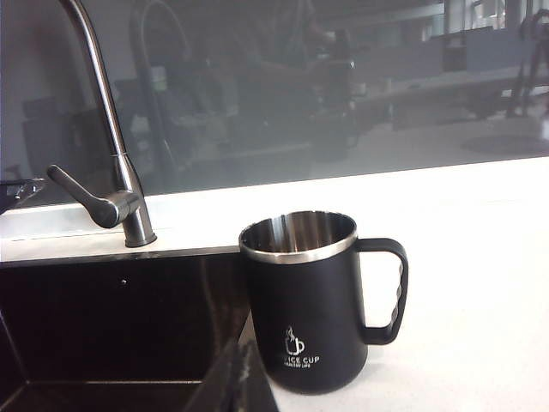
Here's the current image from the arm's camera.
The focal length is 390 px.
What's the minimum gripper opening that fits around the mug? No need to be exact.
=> 11 cm
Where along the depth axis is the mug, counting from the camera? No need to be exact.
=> 25 cm
